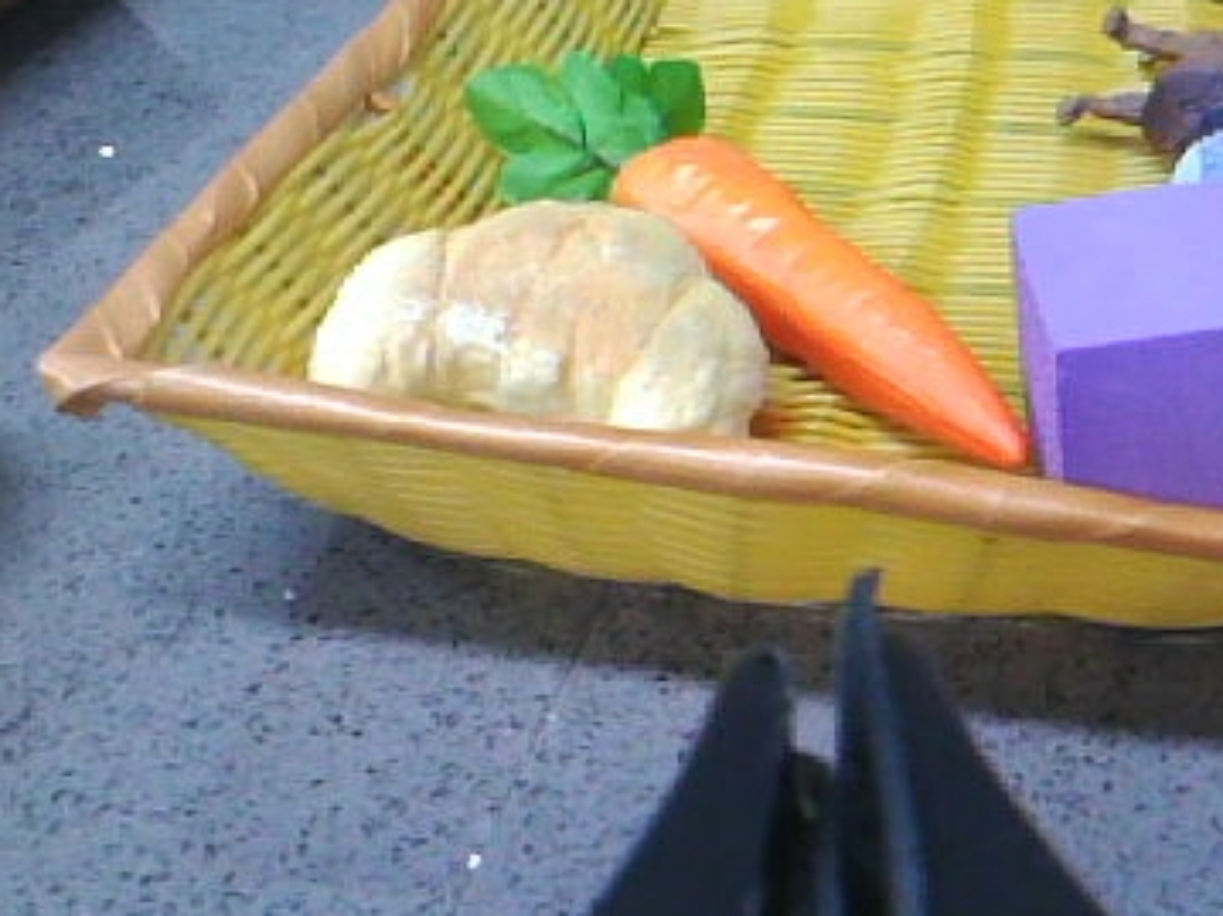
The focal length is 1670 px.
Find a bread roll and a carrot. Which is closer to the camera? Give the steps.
Bread roll: at (543, 314), depth ≈ 35.6 cm
Carrot: at (826, 297), depth ≈ 39.7 cm
Compare the depths: 35.6 < 39.7
Closer: bread roll
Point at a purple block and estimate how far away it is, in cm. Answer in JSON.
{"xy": [1190, 352], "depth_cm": 32.4}
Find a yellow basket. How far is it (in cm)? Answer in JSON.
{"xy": [843, 509], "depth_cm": 30.5}
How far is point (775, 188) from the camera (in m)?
0.429
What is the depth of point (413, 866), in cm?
30.7
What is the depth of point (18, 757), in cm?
32.9
